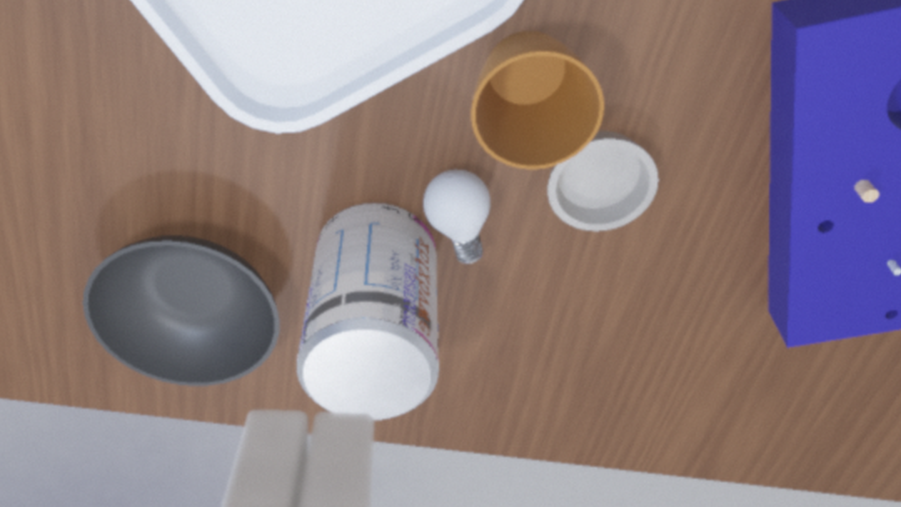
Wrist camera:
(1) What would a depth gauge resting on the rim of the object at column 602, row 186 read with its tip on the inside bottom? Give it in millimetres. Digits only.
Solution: 13
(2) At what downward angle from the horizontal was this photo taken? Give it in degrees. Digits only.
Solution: 52
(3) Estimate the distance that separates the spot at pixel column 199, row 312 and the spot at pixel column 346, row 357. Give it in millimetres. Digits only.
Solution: 165
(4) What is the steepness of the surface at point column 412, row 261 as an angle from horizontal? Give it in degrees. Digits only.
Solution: 90
